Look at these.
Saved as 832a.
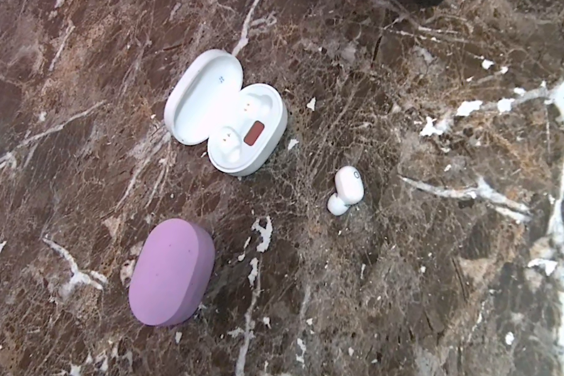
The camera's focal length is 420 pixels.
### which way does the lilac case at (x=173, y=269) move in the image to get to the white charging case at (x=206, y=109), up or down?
Up.

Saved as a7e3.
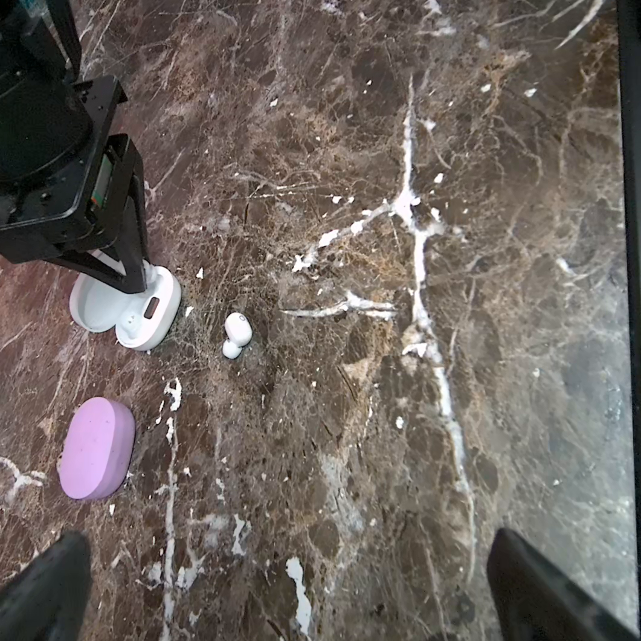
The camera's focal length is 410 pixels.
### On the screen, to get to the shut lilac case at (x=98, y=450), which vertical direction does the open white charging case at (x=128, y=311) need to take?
Down.

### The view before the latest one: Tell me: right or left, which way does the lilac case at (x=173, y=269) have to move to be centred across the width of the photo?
Right.

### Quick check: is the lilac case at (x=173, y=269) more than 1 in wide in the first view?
Yes.

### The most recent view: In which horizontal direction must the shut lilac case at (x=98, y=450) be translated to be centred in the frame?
Right.

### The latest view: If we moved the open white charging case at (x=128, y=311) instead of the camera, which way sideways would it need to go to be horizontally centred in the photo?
Right.

